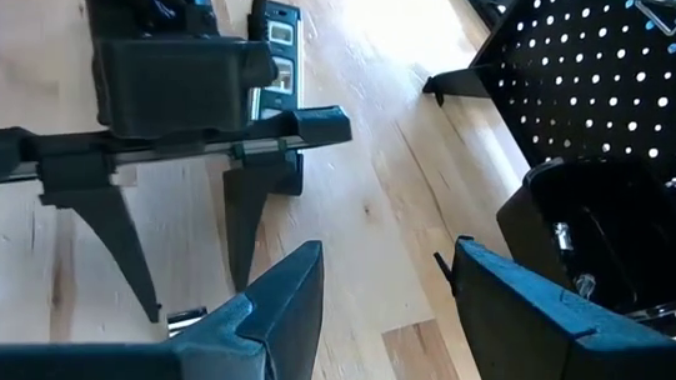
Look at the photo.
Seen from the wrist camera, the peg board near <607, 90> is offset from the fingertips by 19.1 centimetres right.
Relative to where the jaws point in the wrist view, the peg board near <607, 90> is 1.6 centimetres up.
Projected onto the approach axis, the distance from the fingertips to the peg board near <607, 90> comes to 22.9 centimetres.
